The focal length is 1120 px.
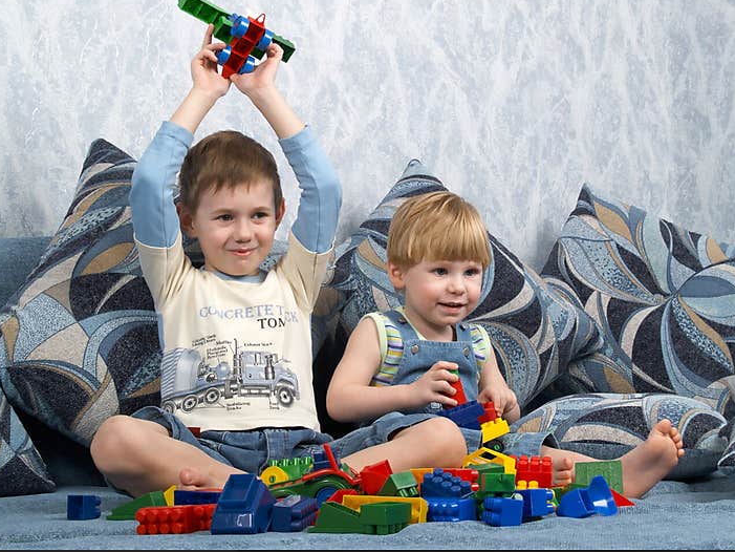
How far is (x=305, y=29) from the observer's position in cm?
216

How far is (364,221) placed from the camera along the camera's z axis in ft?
6.61

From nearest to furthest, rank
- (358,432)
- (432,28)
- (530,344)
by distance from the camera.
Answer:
(358,432), (530,344), (432,28)

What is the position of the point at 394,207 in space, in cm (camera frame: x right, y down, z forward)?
(5, -12, 201)

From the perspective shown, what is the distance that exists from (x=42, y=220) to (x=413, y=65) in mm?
849

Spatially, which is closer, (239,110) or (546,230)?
(239,110)

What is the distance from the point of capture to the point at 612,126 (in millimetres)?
2638

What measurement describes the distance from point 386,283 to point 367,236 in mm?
122

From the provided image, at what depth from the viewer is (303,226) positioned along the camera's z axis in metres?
1.70

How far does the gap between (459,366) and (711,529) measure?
682 mm

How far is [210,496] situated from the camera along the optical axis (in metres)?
1.21

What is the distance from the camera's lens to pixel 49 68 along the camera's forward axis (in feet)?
6.15

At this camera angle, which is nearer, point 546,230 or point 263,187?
point 263,187

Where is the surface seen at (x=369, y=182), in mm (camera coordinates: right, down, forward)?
(4, -187, 2231)

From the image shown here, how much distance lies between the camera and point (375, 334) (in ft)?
5.65

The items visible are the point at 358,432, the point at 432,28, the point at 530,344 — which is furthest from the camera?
the point at 432,28

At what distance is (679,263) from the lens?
223 centimetres

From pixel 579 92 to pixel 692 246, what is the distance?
499 mm

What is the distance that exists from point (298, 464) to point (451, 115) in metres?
1.19

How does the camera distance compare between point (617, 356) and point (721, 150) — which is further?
point (721, 150)

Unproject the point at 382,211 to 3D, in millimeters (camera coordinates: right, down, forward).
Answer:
(26, -115, 2006)

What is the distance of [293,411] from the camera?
1.61 meters

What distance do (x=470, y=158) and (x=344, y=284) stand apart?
2.11 ft
